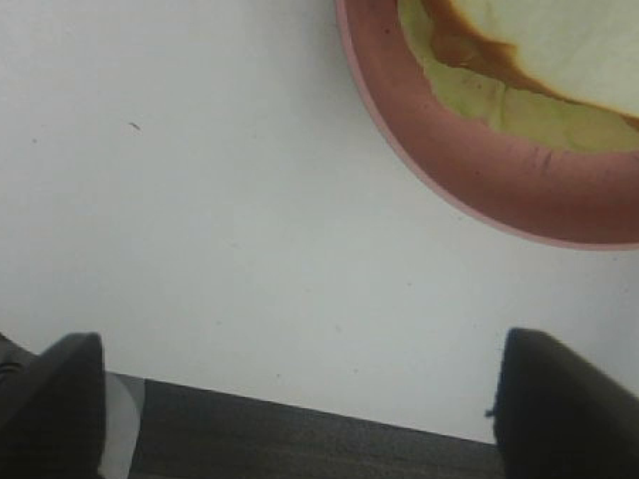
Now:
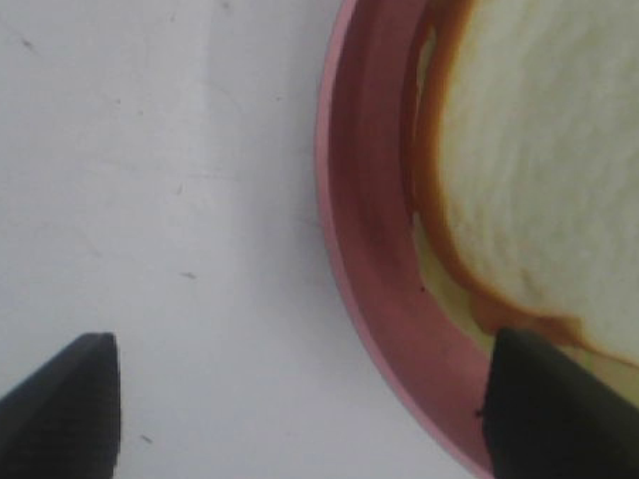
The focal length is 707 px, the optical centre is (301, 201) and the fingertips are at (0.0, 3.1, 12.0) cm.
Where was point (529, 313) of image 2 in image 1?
[482, 38]
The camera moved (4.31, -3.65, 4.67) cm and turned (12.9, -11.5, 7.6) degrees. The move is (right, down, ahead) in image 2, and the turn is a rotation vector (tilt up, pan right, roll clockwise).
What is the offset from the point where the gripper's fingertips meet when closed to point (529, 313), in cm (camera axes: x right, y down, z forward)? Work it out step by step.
Same point in image 1: (482, 38)
Lens distortion: small
Corrected for the turn = (482, 38) rotated by (-12.9, 11.5, -7.6) degrees = (621, 161)
Parallax in y = 161 - 313 = -152 px
Pixels from centre = 161 - 201 = -40 px
Depth = (focal length * move down - pixels from centre * move ahead) / parallax = (707 * (-3.65) - (-40) * 4.67) / (-152) = (-2580.55 - (-186.8)) / (-152) = -2393.75 / (-152) = 15.7 cm
Right of the camera = (x - centre x) * depth / focal length = (529 - 301) * 15.7 / 707 = 5.1 cm
Down from the camera = (y - centre y) * depth / focal length = (313 - 201) * 15.7 / 707 = 2.5 cm
Offset = (right, down, depth) - fingertips = (5.1, 2.5, 15.7) - (0.0, 3.1, 12.0) = (5.1, -0.6, 3.7) cm
Between the fingers? no
